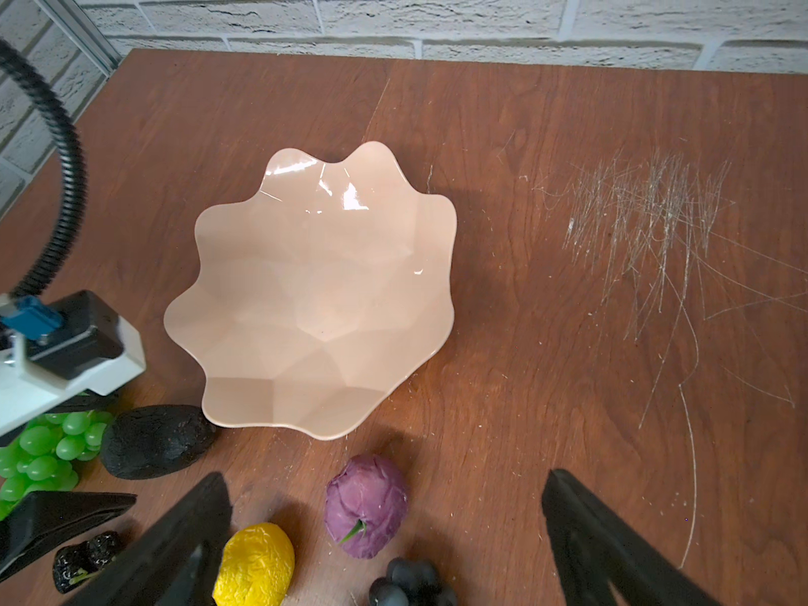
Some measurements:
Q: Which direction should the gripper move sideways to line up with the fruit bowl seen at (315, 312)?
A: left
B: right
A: A
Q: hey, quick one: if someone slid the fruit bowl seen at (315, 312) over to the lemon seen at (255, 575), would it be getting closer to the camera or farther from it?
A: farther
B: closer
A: B
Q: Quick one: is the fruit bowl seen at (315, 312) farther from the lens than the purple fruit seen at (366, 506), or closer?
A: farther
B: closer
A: A
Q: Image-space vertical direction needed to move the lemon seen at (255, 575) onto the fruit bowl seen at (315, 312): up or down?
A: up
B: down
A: A
